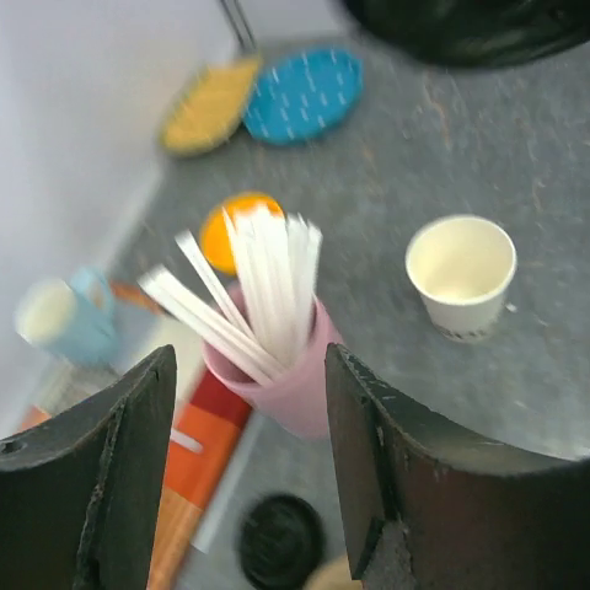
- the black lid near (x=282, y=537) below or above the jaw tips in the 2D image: below
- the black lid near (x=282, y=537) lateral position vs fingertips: 0.026 m right
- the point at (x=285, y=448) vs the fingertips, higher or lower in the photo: lower
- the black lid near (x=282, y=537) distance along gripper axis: 0.031 m
